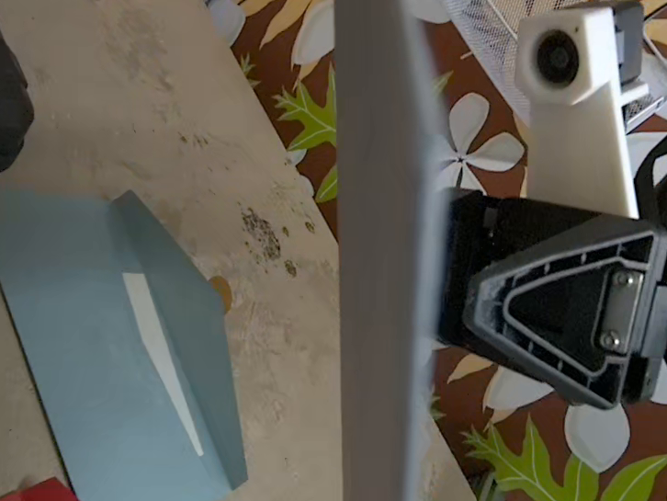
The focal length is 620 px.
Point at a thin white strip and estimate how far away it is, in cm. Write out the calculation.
Pixel: (152, 333)
Endpoints: (131, 272), (186, 433)
Apparent size = √((186 − 131)² + (433 − 272)²) = 170 px
True size ≈ 11.6 cm
Distance = focal length × true size ÷ apparent size = 620 × 11.6 ÷ 170 = 42.3 cm
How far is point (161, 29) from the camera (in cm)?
66.8
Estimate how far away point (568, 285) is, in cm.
22.9
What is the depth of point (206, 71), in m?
0.707
